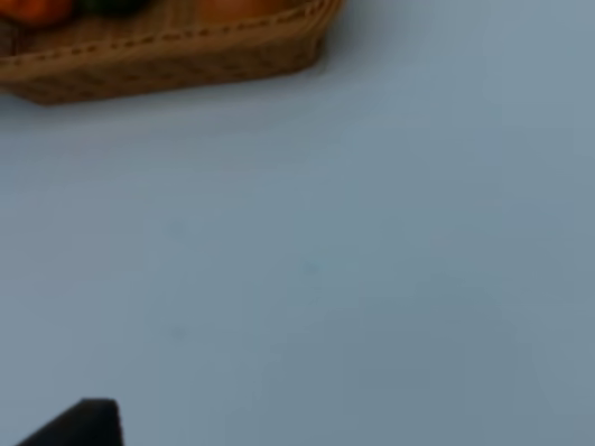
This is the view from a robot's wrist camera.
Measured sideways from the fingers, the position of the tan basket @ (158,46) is 4.7 inches left.
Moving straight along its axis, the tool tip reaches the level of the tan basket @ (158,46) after 14.1 inches.
